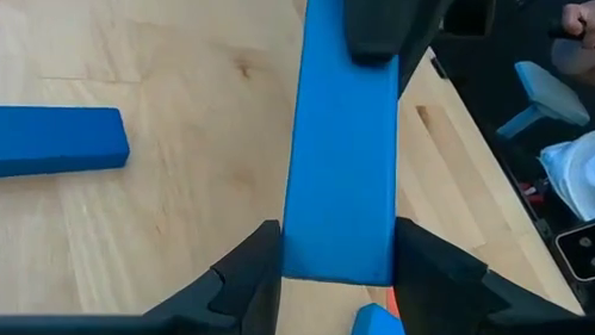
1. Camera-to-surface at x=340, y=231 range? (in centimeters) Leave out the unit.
9.8
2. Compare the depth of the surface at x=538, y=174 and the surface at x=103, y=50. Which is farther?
surface at x=538, y=174
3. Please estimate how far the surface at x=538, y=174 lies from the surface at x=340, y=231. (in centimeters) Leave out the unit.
85.5
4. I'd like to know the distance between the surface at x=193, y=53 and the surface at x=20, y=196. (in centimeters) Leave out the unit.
12.7
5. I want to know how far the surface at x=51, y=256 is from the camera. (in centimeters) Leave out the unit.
14.5
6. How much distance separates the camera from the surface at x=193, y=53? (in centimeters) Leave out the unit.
23.7
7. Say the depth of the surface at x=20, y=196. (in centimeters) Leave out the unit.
15.0
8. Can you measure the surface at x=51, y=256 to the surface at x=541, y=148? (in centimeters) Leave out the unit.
88.1
